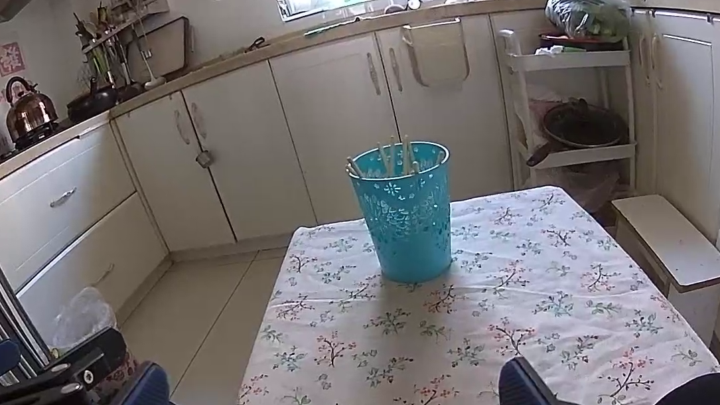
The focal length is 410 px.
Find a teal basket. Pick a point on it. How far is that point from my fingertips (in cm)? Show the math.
Where the fingertips would meet: pixel (339, 364), depth ≈ 12.9 cm
Teal basket: pixel (406, 210), depth ≈ 47.9 cm
Forward = object depth − fingertip depth = 47.9 − 12.9 = 35.0 cm
Right of the fingertips ≈ 8.2 cm
Down from the fingertips ≈ -8.6 cm
Total distance = √(forward² + right² + down²) = √(35.0² + 8.2² + (-8.6)²) = 37.0 cm
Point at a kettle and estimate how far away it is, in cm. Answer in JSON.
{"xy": [34, 111], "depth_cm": 128.3}
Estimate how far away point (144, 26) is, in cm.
171.0
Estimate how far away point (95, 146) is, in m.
1.39
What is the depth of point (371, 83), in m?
1.25
